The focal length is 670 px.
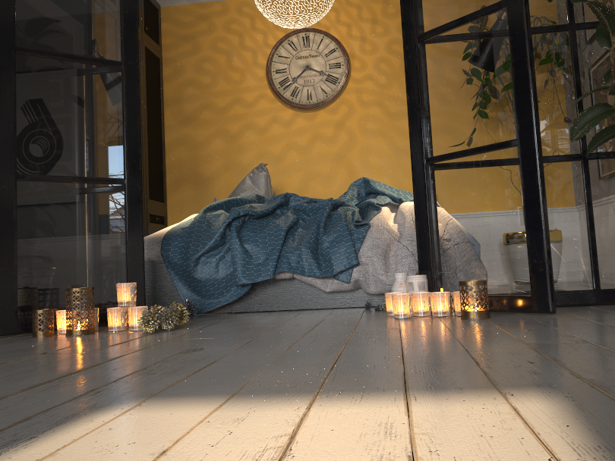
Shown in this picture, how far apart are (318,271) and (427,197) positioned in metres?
0.73

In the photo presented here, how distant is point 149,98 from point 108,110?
2.59 meters

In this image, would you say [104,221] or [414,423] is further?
[104,221]

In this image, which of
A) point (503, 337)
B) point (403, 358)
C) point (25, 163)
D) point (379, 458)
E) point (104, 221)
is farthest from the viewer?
point (104, 221)

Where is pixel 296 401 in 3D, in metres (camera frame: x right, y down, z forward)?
(-0.02, 0.29, 1.16)

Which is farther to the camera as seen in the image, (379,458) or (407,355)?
(407,355)

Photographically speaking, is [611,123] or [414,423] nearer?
[414,423]

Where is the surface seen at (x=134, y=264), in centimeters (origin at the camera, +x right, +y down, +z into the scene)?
(-79, 15, 308)

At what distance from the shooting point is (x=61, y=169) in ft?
9.55

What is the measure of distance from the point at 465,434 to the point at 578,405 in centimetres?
24

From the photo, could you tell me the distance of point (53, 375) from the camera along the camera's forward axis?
1585 mm

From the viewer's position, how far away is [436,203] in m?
2.90

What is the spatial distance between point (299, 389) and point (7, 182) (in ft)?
6.52

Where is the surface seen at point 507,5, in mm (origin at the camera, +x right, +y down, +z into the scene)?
(778, -875, 2576)

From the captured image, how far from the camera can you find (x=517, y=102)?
8.37ft

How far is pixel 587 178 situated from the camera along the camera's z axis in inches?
114

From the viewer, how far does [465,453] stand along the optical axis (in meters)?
0.80

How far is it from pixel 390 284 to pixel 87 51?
180 cm

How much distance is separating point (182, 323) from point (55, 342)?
518 millimetres

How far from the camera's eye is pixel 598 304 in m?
2.85

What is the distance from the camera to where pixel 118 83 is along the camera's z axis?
10.2 feet

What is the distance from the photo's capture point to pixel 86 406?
3.98 ft

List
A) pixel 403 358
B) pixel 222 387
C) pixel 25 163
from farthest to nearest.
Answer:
pixel 25 163 → pixel 403 358 → pixel 222 387
